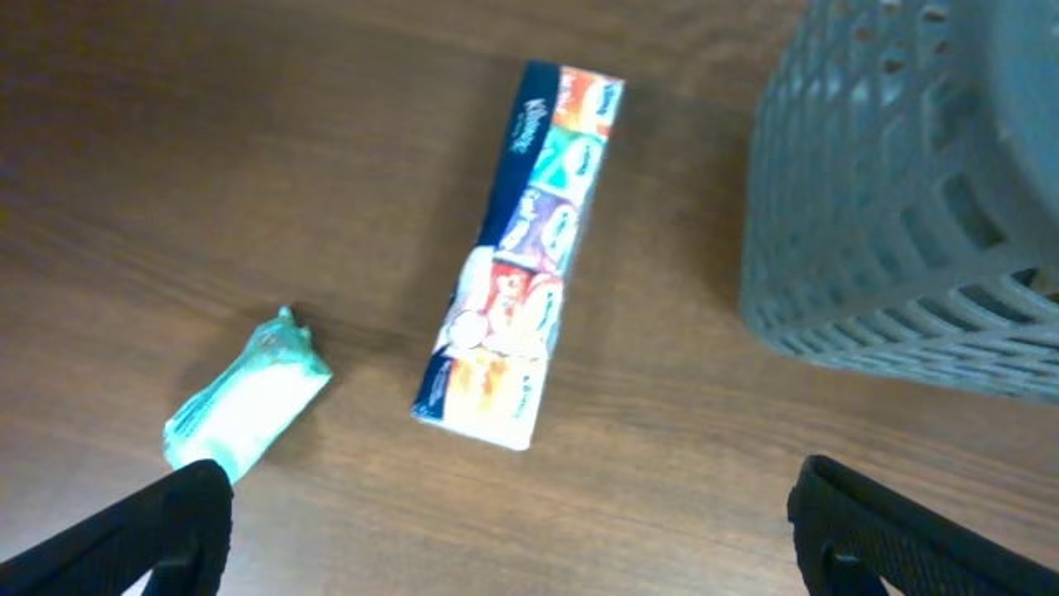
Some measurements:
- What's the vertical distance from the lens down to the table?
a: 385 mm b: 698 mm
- a
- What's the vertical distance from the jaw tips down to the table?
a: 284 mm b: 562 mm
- a
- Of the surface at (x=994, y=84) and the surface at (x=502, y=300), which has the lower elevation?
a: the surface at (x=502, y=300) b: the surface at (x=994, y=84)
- a
